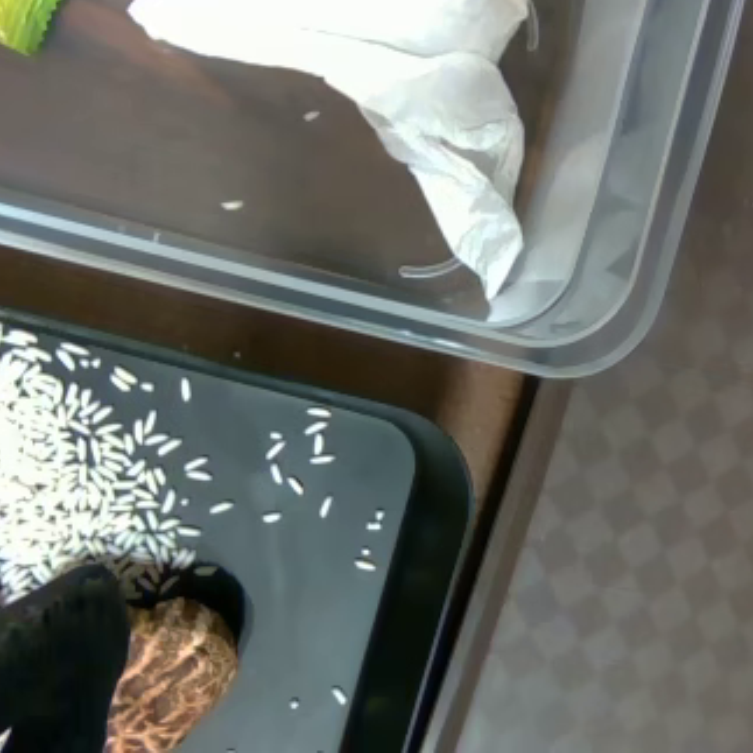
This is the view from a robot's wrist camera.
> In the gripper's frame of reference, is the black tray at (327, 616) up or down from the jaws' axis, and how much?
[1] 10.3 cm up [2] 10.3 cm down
2
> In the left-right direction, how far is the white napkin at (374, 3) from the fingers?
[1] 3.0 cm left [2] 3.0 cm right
1
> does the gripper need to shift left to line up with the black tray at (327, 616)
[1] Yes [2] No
1
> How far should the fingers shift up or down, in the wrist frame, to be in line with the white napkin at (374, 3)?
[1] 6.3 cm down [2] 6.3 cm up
2
